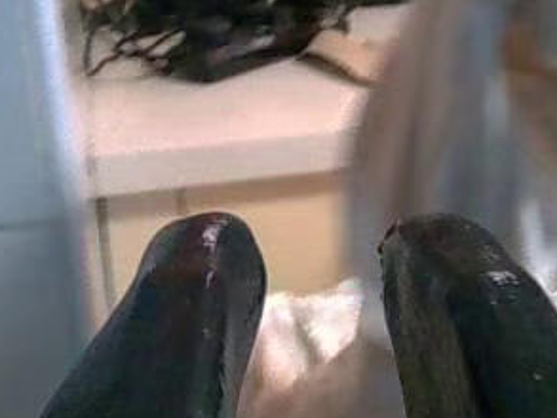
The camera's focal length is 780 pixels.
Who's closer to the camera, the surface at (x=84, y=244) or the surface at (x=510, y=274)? the surface at (x=510, y=274)
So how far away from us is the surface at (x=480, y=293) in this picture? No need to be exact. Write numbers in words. three inches
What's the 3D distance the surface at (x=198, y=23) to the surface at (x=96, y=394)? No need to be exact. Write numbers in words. twenty-eight inches
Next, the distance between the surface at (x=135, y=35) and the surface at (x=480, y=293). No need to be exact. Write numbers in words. thirty inches
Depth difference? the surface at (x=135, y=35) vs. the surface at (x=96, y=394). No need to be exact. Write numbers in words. twenty-nine inches
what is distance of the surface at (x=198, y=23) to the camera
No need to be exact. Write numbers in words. twenty-nine inches
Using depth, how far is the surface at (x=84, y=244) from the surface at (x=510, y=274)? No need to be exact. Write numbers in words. eleven inches
